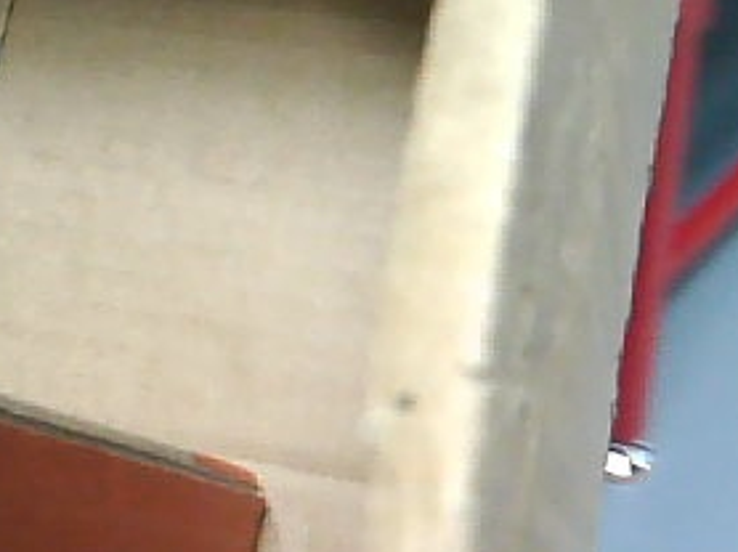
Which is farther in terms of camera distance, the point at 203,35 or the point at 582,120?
the point at 203,35

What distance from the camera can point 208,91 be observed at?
0.292 m

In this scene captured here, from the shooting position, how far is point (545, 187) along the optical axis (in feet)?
0.368

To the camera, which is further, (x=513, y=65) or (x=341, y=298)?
(x=341, y=298)

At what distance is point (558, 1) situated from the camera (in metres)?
0.113

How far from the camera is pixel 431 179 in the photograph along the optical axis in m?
0.103

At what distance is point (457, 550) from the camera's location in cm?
9.3

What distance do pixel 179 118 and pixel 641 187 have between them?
12.8 centimetres

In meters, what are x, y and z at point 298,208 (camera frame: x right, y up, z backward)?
(-0.015, 0.014, -0.280)

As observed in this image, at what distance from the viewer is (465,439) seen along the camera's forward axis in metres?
0.095

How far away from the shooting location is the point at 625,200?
0.170 metres

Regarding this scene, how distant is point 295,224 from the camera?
27.8 cm

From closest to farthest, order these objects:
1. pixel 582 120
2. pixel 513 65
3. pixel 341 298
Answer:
1. pixel 513 65
2. pixel 582 120
3. pixel 341 298

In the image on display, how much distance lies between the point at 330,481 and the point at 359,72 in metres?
0.090

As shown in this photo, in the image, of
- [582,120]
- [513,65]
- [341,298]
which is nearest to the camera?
[513,65]

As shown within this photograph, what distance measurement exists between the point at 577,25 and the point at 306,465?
178 millimetres

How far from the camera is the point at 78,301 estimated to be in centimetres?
29.3

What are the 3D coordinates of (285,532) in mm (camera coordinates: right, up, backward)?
(-18, -54, -276)

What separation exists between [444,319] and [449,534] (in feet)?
0.053

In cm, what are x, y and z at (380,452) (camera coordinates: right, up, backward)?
(0.1, -1.3, -9.6)

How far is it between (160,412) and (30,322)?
54 millimetres

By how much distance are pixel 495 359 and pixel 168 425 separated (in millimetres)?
158

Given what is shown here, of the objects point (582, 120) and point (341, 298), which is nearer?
point (582, 120)
